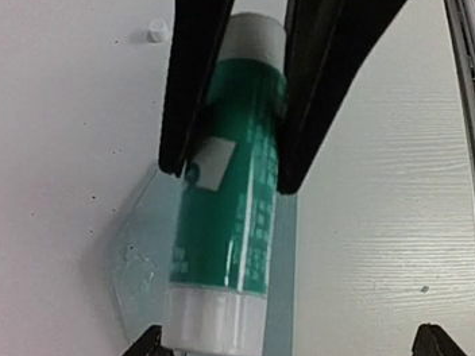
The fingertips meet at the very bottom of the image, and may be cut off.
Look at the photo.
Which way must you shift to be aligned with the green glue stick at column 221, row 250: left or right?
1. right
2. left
2.
